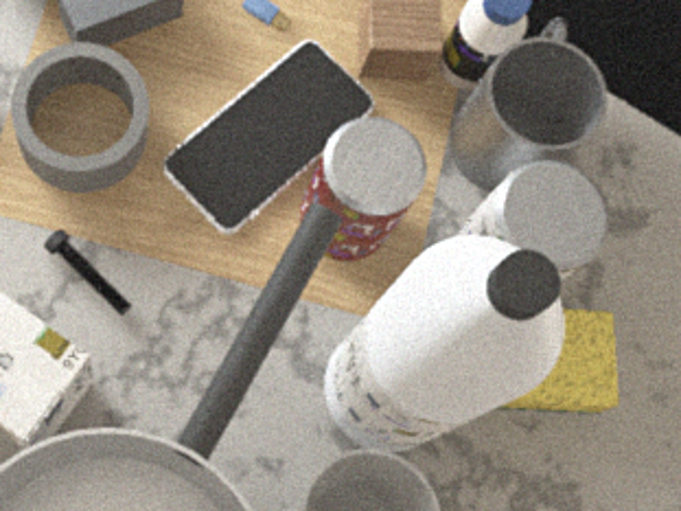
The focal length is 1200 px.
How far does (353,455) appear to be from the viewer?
0.762 m

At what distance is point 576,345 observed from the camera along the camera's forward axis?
0.847 metres

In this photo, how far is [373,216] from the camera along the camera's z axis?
76.2 centimetres

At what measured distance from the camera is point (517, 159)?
83.7cm

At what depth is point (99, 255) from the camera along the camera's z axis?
843mm

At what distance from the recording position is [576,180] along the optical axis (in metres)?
0.798

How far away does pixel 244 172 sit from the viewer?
0.869 meters

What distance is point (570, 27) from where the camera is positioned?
1.384 meters

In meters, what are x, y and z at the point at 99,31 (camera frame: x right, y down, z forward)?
(-0.176, -0.164, 0.856)

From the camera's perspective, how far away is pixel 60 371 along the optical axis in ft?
2.387
